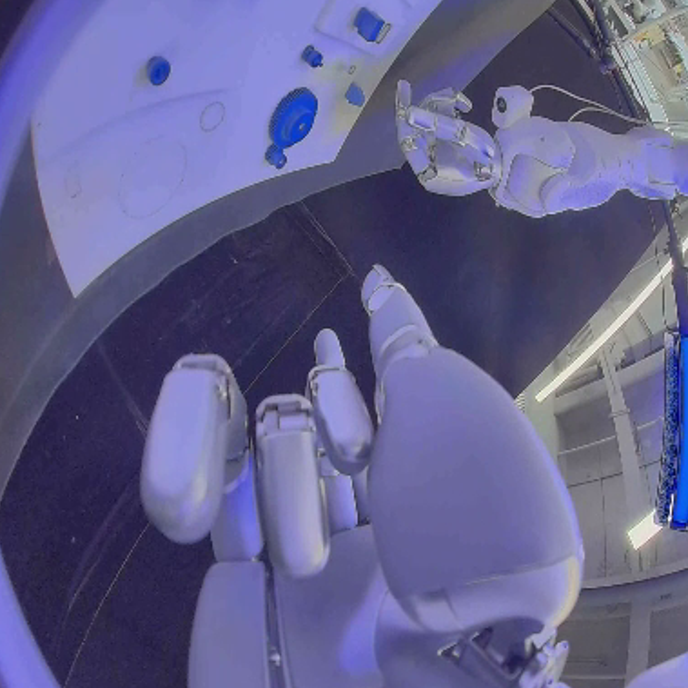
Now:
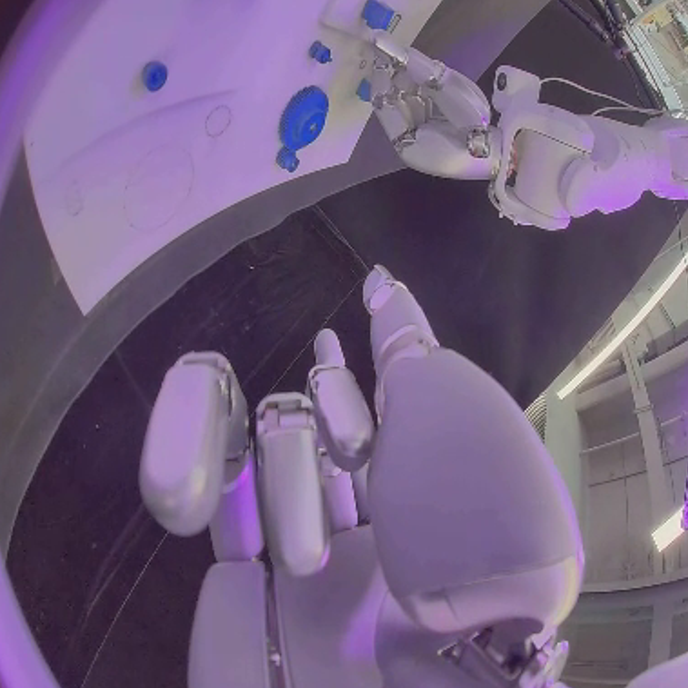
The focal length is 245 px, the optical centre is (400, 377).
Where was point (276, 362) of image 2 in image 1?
[257, 356]
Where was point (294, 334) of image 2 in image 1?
[275, 330]
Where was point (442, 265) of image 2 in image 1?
[423, 267]
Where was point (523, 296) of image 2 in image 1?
[502, 300]
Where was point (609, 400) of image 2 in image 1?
[586, 404]
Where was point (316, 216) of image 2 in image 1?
[301, 213]
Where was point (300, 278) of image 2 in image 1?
[283, 274]
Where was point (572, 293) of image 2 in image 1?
[551, 298]
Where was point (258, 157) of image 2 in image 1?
[248, 152]
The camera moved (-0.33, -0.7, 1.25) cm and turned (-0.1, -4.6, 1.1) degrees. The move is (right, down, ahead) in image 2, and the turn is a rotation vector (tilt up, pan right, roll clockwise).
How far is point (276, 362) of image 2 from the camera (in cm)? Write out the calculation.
In image 1: (257, 356)
Lens distortion: too large to triangulate
Depth by eye ≈ 75.0 cm
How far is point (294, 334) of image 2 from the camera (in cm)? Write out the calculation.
In image 1: (275, 330)
Lens distortion: too large to triangulate
Depth by eye ≈ 78.0 cm
